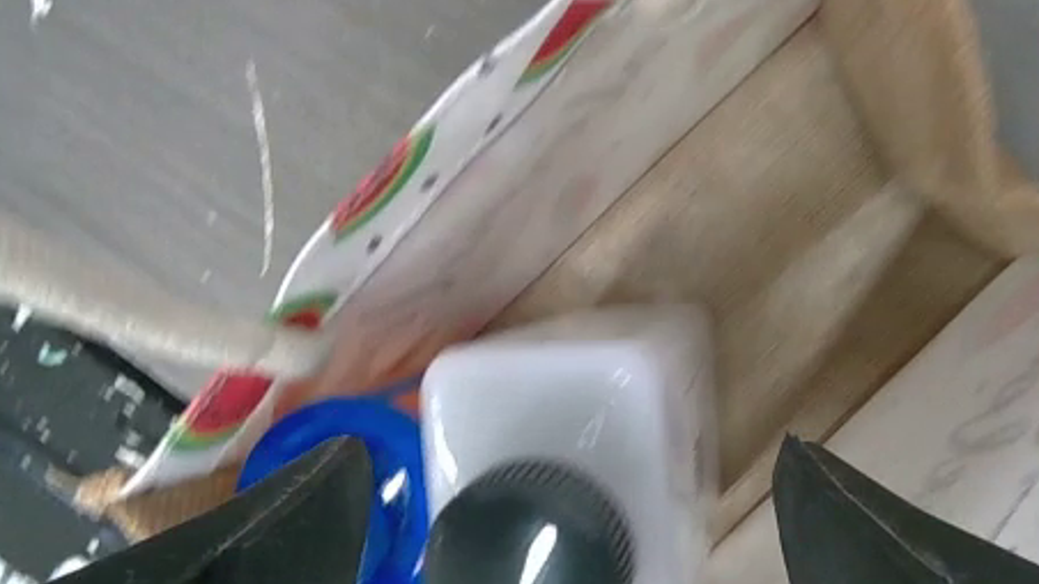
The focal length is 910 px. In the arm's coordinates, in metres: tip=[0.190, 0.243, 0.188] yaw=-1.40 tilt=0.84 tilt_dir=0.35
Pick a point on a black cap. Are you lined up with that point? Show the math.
Black cap: at (532, 546)
Where the gripper would land if lowered straight down: (578, 452)
Offset right in the picture ≈ -0.005 m
Offset up in the picture ≈ -0.013 m
Picture right, in the arm's axes = (cos(yaw), sin(yaw)) = (cos(-1.40), sin(-1.40)) = (0.170, -0.985)
Picture up, in the arm's axes = (-sin(yaw), cos(yaw)) = (0.985, 0.170)
Move = offset right * picture right + offset up * picture up = -0.005 * (0.170, -0.985) + (-0.013) * (0.985, 0.170) = (-0.014, 0.003) m
Target = tip + move = (0.190, 0.243) + (-0.014, 0.003) = (0.176, 0.246) m
Distance to move = sqrt((-0.014)^2 + 0.003^2) = 0.014 m
Lined up (within 0.02 m)? 0.014 < 0.02, so yes
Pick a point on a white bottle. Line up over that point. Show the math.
White bottle: at (573, 426)
Where the gripper would land if lowered straight down: (578, 452)
Offset right in the picture ≈ -0.002 m
Offset up in the picture ≈ 0.004 m
Picture right, in the arm's axes = (cos(yaw), sin(yaw)) = (cos(-1.40), sin(-1.40)) = (0.170, -0.985)
Picture up, in the arm's axes = (-sin(yaw), cos(yaw)) = (0.985, 0.170)
Move = offset right * picture right + offset up * picture up = -0.002 * (0.170, -0.985) + 0.004 * (0.985, 0.170) = (0.004, 0.003) m
Target = tip + move = (0.190, 0.243) + (0.004, 0.003) = (0.194, 0.246) m
Distance to move = sqrt(0.004^2 + 0.003^2) = 0.005 m
Lined up already (within 0.02 m)? 0.005 < 0.02, so yes
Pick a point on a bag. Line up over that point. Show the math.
Bag: at (803, 178)
Where the gripper would land if lowered straight down: (578, 452)
Offset right in the picture ≈ 0.043 m
Offset up in the picture ≈ 0.069 m
Picture right, in the arm's axes = (cos(yaw), sin(yaw)) = (cos(-1.40), sin(-1.40)) = (0.170, -0.985)
Picture up, in the arm's axes = (-sin(yaw), cos(yaw)) = (0.985, 0.170)
Move = offset right * picture right + offset up * picture up = 0.043 * (0.170, -0.985) + 0.069 * (0.985, 0.170) = (0.075, -0.031) m
Target = tip + move = (0.190, 0.243) + (0.075, -0.031) = (0.265, 0.212) m
Distance to move = sqrt(0.075^2 + (-0.031)^2) = 0.081 m
Lined up already (within 0.02 m)? 0.081 >= 0.02, so no
